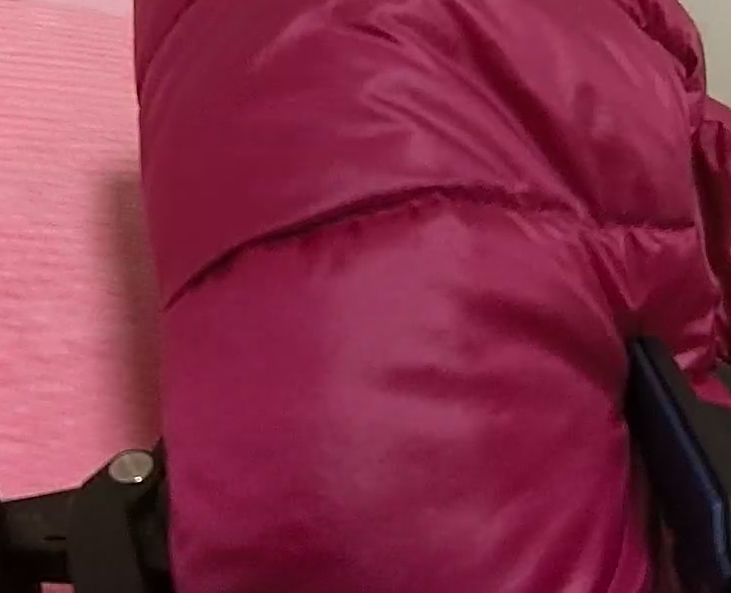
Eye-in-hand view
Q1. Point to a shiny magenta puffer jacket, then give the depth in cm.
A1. (412, 207), 8 centimetres

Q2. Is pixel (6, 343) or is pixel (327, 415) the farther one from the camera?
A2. pixel (6, 343)

